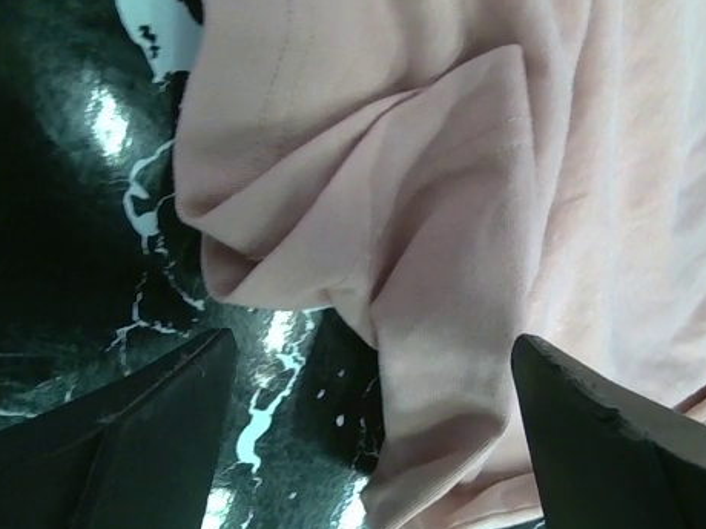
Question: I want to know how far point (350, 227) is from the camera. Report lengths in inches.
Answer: The camera sees point (350, 227) at a depth of 6.2in.

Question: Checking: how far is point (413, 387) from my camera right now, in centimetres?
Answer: Measured from the camera, point (413, 387) is 17.0cm away.

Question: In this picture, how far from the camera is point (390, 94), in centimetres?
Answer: In camera coordinates, point (390, 94) has a depth of 16.1cm.

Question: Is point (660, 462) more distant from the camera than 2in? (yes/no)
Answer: yes

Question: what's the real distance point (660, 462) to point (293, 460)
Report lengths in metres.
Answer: The segment joining point (660, 462) and point (293, 460) has a length of 0.140m.

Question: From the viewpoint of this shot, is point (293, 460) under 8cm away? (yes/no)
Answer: no

